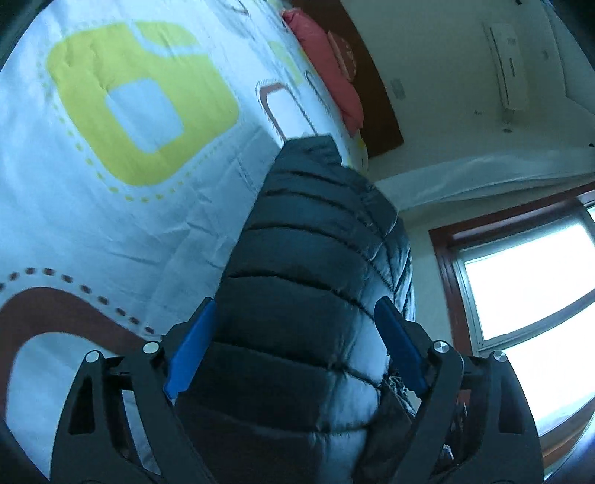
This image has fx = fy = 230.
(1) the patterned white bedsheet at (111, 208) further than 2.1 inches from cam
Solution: yep
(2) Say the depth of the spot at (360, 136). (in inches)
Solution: Roughly 61.5 inches from the viewpoint.
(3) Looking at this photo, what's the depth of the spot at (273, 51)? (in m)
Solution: 0.435 meters, roughly.
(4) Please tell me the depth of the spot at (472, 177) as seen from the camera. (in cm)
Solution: About 78.4 centimeters from the camera.
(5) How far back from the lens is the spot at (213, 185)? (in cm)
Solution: 20.7 centimeters, roughly.
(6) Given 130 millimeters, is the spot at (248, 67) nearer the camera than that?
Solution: nope
